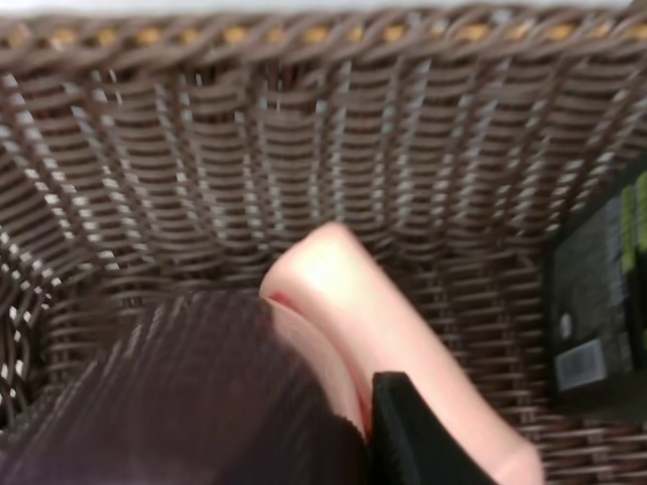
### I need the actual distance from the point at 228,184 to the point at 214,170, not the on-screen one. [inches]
Around 0.4 inches, point to point.

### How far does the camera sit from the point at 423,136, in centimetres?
It's roughly 24.9 centimetres from the lens.

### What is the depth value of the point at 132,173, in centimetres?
24.2 centimetres or so.

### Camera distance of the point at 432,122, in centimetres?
About 24.2 centimetres from the camera.

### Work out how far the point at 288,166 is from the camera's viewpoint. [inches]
Around 9.9 inches.

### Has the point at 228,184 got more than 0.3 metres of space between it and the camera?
Nope.

